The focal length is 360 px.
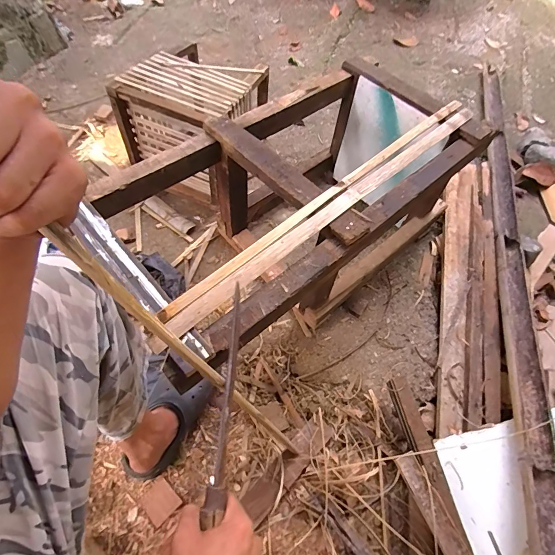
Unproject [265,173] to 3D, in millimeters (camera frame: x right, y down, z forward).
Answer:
(-23, -202, 699)

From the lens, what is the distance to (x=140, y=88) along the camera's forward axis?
0.947 metres

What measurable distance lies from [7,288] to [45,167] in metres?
0.120

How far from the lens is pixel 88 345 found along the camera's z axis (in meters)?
0.413

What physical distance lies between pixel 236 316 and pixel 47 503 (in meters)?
0.273

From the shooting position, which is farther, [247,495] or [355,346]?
[355,346]

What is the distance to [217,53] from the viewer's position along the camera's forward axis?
1.610 metres

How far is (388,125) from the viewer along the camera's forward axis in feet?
3.094

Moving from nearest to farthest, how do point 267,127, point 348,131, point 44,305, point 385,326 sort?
1. point 44,305
2. point 267,127
3. point 385,326
4. point 348,131

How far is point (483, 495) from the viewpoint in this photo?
683 mm

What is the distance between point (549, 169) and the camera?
121.5 cm

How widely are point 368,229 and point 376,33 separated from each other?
64.63 inches

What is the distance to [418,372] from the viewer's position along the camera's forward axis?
87.7 cm

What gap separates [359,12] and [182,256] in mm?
1734

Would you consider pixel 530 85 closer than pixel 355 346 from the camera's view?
No

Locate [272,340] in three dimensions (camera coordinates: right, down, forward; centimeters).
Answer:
(-1.3, 16.0, 90.8)

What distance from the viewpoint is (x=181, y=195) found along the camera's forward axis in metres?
1.118

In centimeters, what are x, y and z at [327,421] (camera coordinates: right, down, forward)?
(11.4, 32.9, 81.9)

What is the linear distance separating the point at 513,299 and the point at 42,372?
3.207ft

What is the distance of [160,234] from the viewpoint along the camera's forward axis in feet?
3.474

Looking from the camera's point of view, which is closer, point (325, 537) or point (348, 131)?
point (325, 537)

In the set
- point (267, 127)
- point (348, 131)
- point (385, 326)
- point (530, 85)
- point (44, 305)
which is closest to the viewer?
point (44, 305)

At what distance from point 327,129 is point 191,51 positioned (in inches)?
21.13
